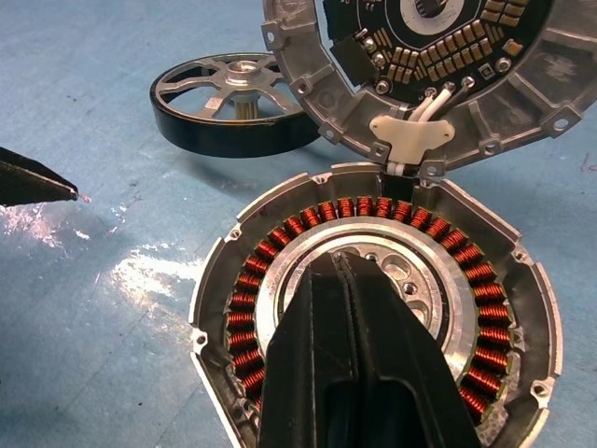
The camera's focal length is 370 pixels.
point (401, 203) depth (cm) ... 12.3
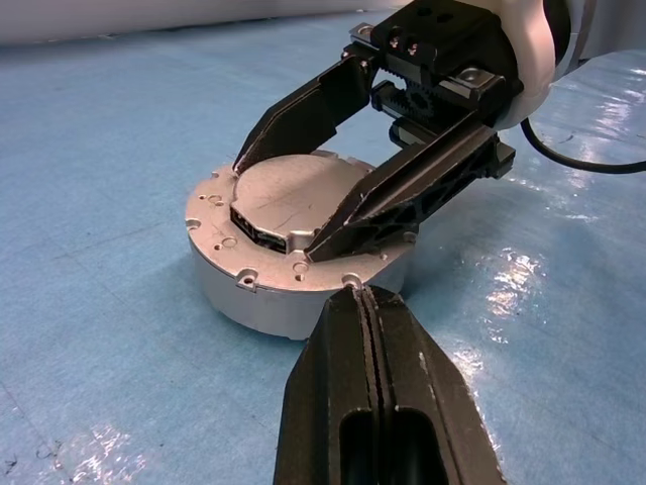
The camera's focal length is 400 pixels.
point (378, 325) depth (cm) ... 7.7
